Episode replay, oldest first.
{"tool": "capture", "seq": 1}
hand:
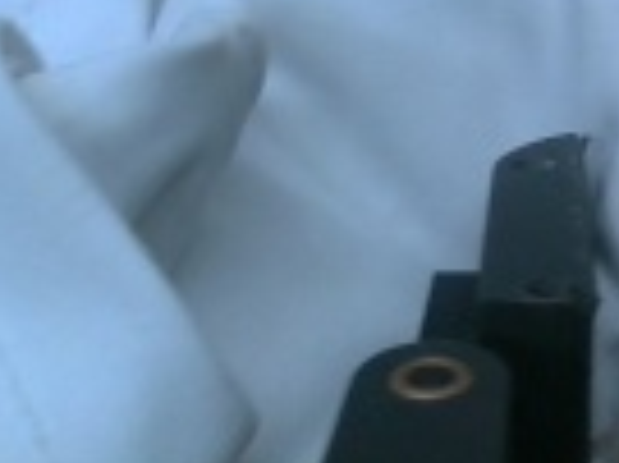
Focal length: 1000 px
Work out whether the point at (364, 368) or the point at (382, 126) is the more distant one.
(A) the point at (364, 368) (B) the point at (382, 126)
B

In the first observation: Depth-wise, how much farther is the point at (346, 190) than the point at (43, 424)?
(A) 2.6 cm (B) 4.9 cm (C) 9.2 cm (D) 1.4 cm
A

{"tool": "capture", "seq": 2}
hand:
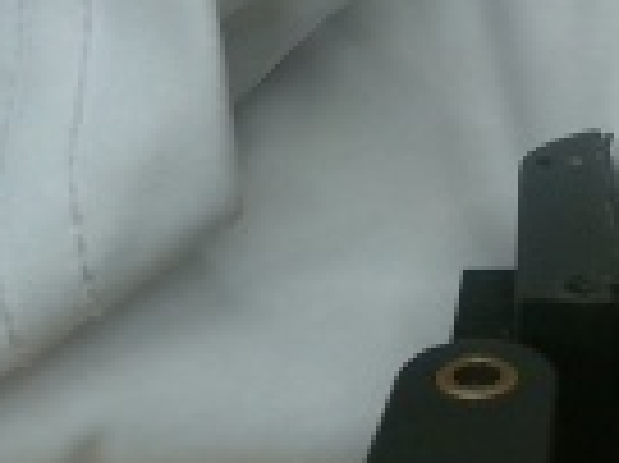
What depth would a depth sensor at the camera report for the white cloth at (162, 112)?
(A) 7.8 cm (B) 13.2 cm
A

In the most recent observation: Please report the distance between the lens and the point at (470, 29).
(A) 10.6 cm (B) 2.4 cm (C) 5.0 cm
A

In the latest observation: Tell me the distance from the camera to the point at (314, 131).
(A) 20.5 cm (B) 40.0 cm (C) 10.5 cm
C

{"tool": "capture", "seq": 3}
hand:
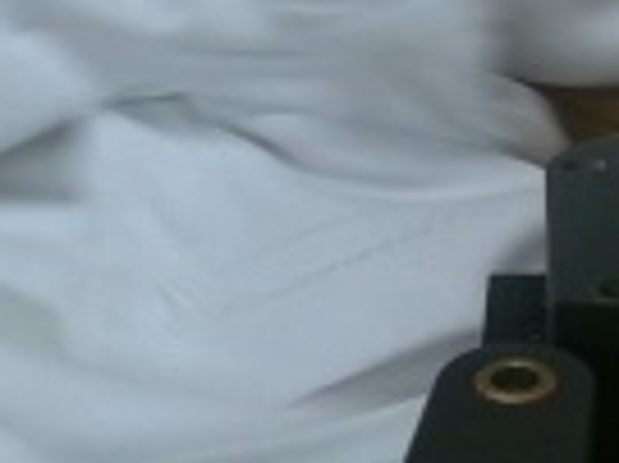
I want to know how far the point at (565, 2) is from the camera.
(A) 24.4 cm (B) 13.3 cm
B

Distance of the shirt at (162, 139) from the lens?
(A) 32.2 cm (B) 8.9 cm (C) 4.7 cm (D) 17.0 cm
D

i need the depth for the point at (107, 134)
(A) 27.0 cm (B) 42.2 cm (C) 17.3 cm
C

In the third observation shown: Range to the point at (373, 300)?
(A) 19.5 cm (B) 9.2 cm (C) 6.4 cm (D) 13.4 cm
D

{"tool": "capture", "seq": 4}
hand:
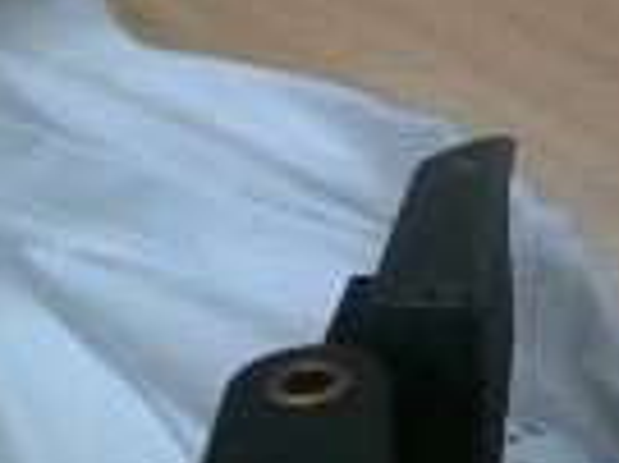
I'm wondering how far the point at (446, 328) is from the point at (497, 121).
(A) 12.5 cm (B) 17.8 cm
A

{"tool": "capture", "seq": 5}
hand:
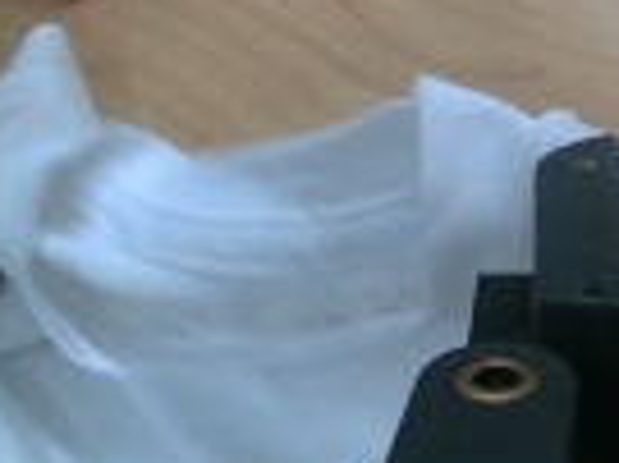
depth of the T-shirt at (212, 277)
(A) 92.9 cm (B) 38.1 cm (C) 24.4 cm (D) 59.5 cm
C

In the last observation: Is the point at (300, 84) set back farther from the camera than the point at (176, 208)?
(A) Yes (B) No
A

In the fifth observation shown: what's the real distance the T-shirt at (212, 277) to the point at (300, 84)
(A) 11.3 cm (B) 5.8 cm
A

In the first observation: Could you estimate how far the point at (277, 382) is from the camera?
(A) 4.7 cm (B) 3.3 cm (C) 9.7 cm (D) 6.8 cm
C

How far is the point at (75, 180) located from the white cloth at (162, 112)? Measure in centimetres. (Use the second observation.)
0.8 cm

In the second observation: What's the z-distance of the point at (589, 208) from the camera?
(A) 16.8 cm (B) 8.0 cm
B

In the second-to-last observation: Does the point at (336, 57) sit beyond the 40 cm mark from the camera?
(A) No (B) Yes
A

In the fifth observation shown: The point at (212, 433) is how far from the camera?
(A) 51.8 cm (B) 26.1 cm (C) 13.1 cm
B

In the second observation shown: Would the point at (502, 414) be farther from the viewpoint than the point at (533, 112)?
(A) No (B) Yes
A

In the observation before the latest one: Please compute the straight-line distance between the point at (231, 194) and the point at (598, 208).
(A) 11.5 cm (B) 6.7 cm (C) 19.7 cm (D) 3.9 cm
B

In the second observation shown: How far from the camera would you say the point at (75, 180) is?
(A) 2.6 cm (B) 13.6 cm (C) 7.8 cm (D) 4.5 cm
C

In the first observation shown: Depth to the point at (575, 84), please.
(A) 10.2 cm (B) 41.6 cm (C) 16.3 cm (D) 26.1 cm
A

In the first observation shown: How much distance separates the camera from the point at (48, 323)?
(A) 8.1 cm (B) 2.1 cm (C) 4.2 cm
A

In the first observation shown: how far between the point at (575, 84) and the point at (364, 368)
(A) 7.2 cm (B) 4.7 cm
B

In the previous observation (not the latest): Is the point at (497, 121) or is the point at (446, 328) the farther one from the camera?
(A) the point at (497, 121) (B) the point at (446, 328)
A

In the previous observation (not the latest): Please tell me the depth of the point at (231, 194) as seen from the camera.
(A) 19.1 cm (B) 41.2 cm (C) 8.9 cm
A

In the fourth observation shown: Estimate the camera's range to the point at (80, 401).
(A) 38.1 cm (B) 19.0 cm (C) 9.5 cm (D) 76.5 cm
B

